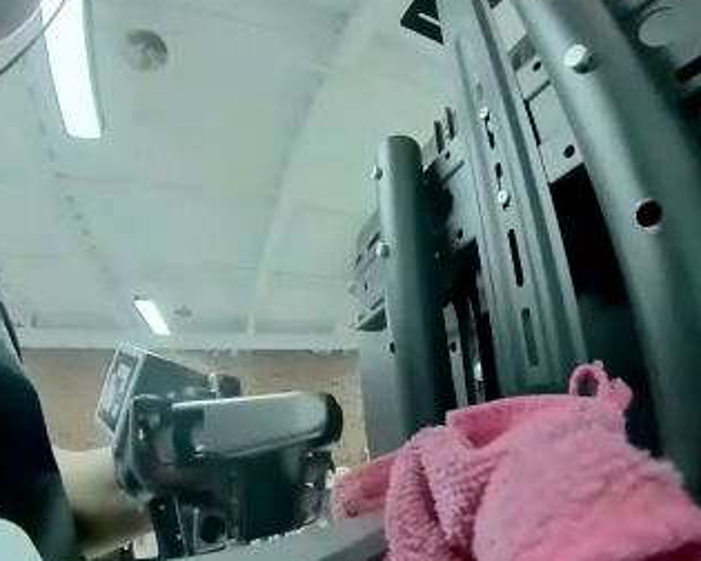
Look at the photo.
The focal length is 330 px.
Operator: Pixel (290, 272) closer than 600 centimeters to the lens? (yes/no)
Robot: yes
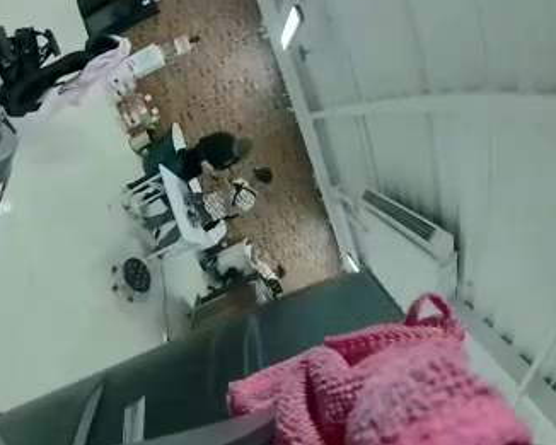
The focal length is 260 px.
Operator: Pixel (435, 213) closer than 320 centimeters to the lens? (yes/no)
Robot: yes
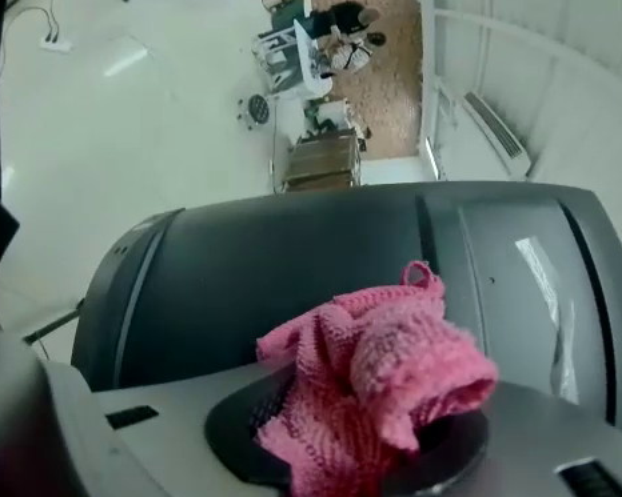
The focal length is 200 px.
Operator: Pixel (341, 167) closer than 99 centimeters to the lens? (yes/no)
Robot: no
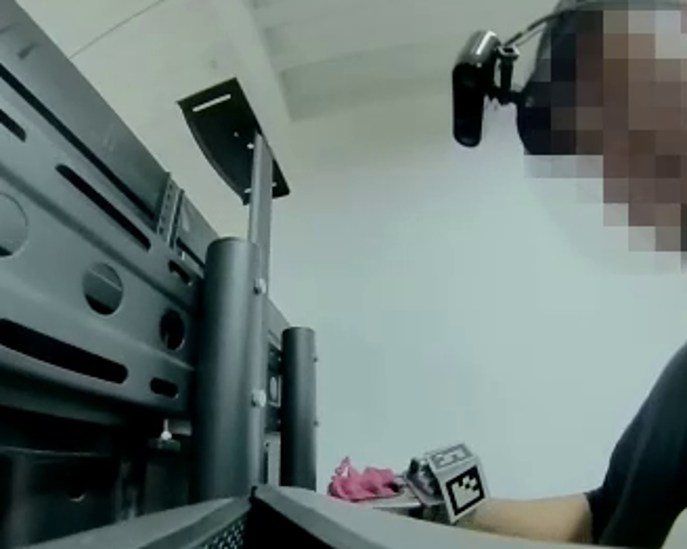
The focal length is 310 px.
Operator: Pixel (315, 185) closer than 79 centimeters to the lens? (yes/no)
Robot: no
